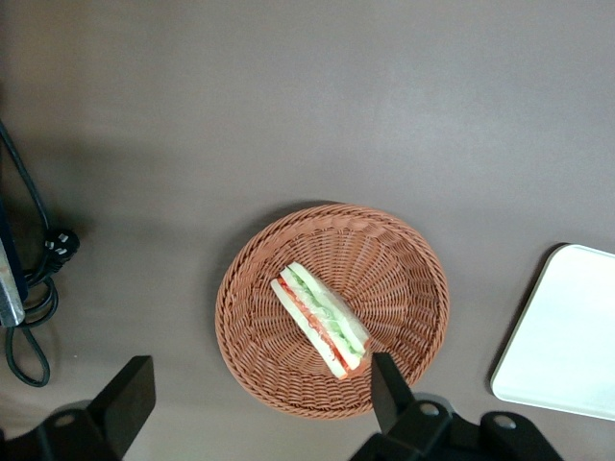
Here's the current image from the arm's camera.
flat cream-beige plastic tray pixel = (562, 336)
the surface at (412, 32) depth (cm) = 42.8
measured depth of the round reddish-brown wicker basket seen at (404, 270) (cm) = 50.0
